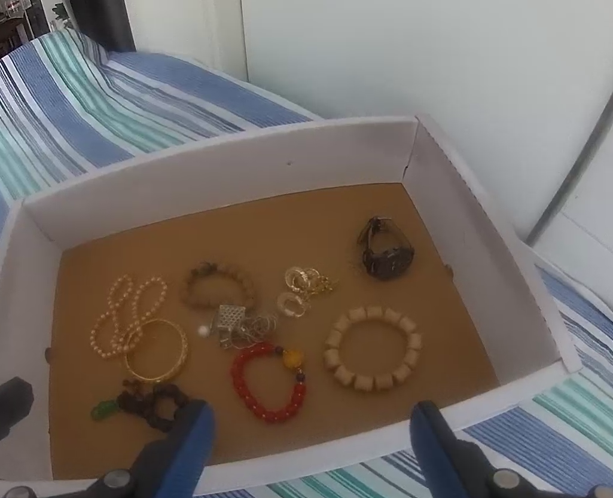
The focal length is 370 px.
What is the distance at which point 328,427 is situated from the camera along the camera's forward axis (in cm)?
28.3

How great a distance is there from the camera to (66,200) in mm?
347

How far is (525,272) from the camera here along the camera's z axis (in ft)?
0.863

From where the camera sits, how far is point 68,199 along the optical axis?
0.347 metres

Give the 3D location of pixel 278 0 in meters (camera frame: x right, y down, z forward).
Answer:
(-0.040, -0.361, 0.440)

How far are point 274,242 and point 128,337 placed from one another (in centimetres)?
18.5

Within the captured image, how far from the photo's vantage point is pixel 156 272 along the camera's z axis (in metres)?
0.381

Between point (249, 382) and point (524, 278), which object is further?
point (249, 382)

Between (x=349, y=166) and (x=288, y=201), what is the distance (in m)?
0.084

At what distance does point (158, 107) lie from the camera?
561mm

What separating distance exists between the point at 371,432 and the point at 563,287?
0.337 meters

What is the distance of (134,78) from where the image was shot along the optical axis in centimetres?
58.8

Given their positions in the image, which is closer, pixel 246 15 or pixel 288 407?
pixel 288 407

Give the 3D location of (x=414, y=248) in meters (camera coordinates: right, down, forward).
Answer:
(0.120, -0.003, 0.400)

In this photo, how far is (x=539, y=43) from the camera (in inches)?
10.63

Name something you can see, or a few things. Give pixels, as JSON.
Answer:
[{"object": "pale block bracelet", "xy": [373, 347]}, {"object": "watch", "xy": [386, 249]}, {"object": "pearl string", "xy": [125, 312]}, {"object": "gold bangle", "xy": [155, 357]}, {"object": "red bead bracelet", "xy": [267, 381]}, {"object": "black bead string", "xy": [150, 399]}]

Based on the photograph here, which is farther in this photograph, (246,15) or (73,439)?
(246,15)

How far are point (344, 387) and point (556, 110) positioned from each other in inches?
14.05
